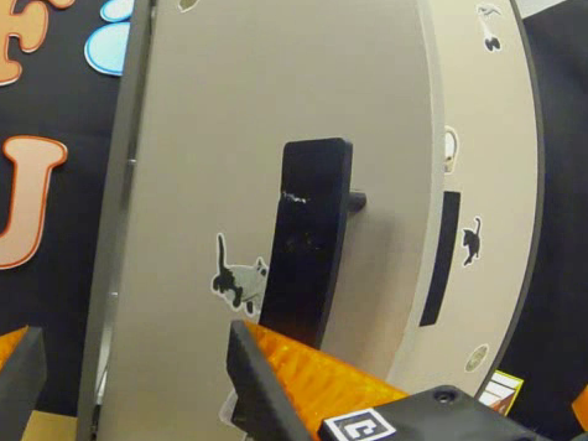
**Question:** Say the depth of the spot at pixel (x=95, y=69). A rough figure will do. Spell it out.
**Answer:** Seventy-three centimetres

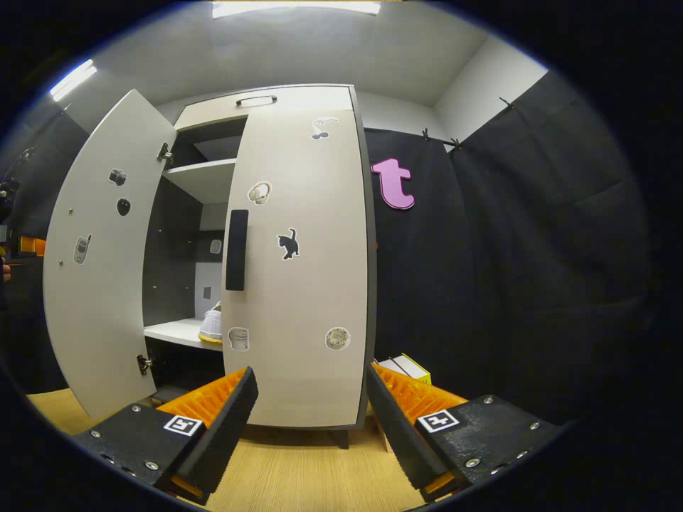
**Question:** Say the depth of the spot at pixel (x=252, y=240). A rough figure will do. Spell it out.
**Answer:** Thirty-seven centimetres

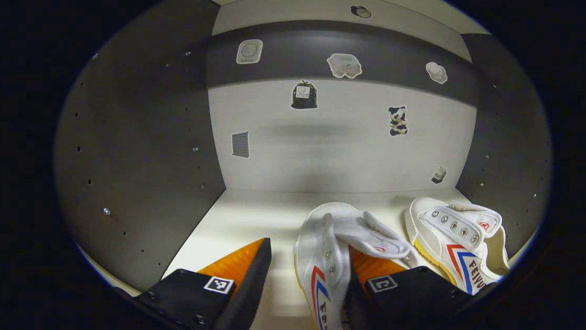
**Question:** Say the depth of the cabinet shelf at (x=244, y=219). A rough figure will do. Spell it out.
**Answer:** Twenty-two centimetres

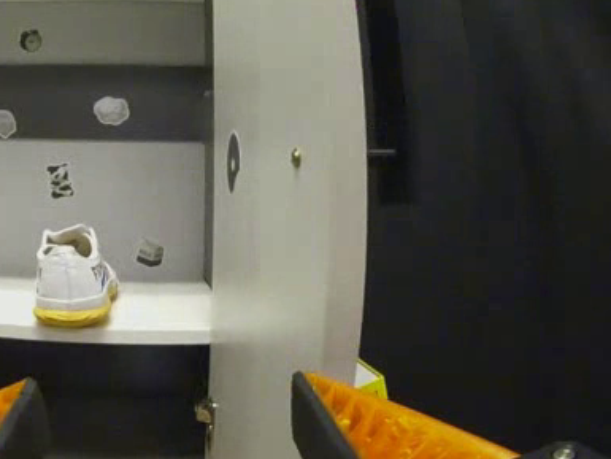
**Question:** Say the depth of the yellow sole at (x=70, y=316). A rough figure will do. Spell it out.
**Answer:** Forty centimetres

